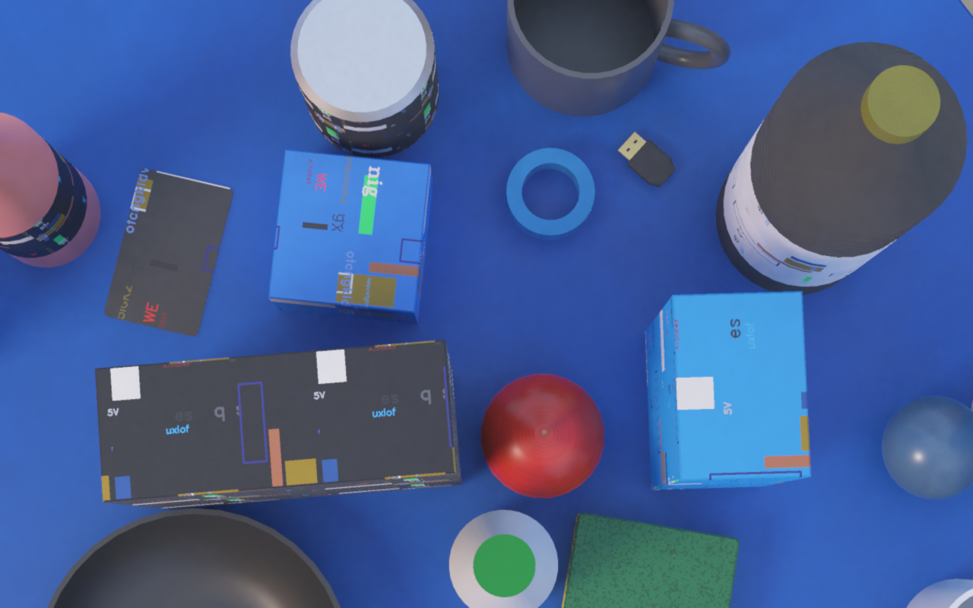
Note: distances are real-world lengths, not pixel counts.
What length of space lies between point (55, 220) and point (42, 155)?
56 mm

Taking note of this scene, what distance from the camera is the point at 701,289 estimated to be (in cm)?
116.6

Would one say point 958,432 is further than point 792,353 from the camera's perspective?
Yes

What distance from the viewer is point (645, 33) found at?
1178 mm

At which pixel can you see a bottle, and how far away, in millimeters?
(503,562), 997 millimeters

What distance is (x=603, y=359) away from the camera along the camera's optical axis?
1161mm

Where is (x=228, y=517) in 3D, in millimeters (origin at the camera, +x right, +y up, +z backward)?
(-137, -114, -1110)

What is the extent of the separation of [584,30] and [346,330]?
216 mm

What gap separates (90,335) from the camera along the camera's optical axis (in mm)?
1163

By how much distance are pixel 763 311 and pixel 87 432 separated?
0.40 m

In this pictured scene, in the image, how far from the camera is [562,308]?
116.5cm

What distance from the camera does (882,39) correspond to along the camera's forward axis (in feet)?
3.88

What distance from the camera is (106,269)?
1167 millimetres

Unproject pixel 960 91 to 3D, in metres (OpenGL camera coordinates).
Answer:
(0.267, 0.120, -1.179)

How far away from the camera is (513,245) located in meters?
1.17

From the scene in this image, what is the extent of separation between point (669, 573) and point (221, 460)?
0.28m

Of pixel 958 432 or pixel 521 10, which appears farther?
pixel 521 10

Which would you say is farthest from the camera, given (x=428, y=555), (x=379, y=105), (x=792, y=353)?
(x=428, y=555)
